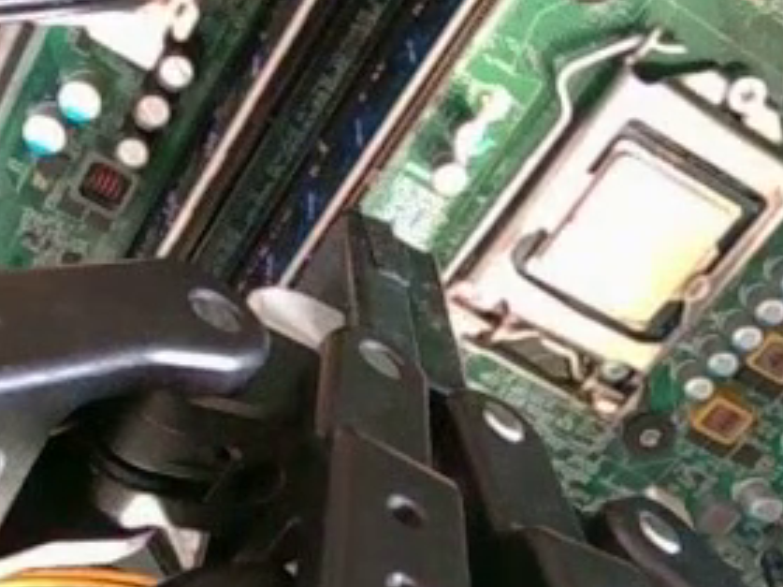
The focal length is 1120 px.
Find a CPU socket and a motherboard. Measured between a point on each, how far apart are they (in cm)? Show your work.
CPU socket: pixel (632, 217), depth ≈ 21.8 cm
Motherboard: pixel (761, 77), depth ≈ 20.9 cm
Difference in the image plane ≈ 3.4 cm
Depth difference = 21.8 - 20.9 = 0.9 cm
Straight-line distance = √(difference in the image plane² + depth difference²) = √(3.4² + 0.9²) = 3.5 cm
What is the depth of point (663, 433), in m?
0.25
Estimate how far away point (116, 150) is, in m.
0.21
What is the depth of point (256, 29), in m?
0.20
